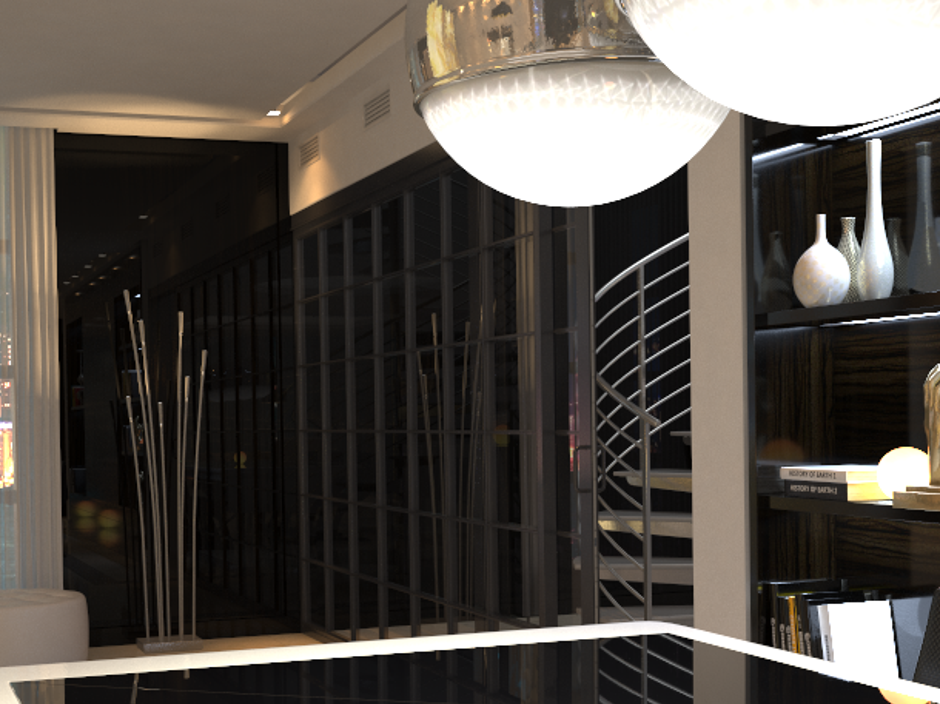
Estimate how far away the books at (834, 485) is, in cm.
332.5
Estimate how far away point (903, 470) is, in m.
3.054
